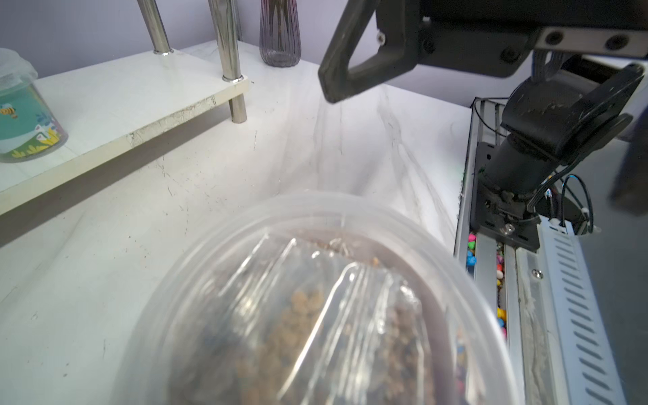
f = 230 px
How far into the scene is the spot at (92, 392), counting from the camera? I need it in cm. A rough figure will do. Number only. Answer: 16
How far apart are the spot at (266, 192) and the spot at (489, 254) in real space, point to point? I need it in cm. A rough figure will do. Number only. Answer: 27
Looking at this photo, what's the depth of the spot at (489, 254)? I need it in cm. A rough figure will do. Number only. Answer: 25
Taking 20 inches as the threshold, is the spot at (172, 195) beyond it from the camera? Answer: No.
